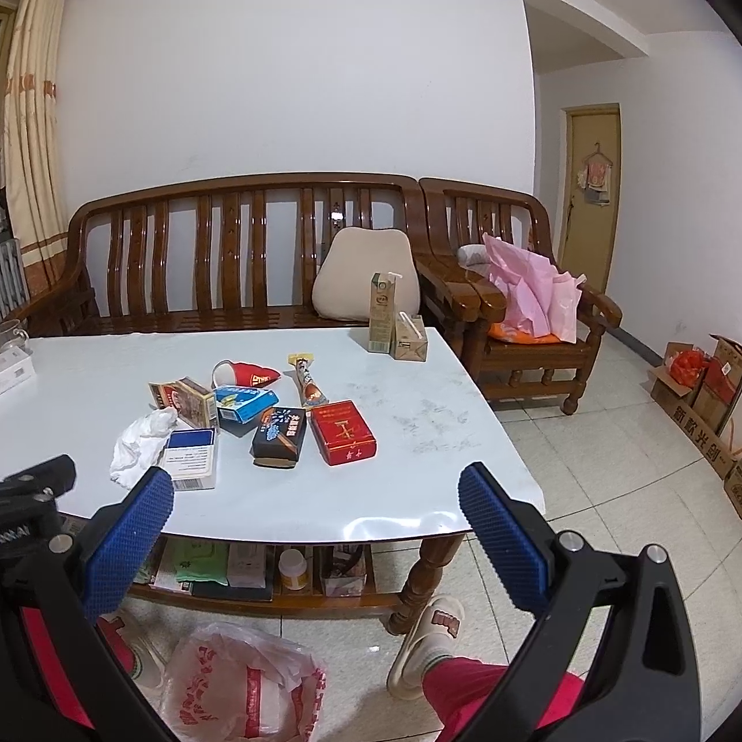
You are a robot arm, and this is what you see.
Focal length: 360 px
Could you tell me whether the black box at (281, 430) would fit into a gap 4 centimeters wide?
No
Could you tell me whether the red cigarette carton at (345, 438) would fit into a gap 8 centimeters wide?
Yes
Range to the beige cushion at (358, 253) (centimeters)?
133.1
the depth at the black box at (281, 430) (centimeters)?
40.0
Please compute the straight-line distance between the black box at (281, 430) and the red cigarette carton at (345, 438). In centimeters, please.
7.3
